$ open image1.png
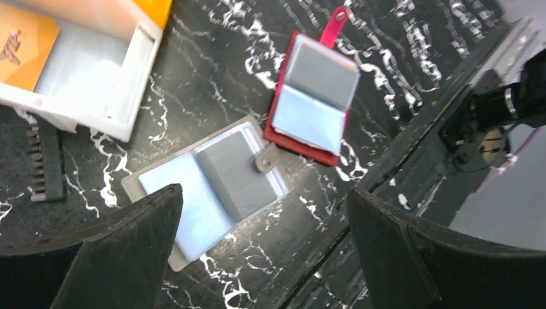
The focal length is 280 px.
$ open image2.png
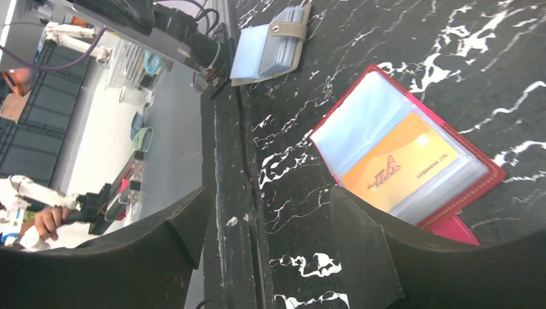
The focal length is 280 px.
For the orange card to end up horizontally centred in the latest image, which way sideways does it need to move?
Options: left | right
left
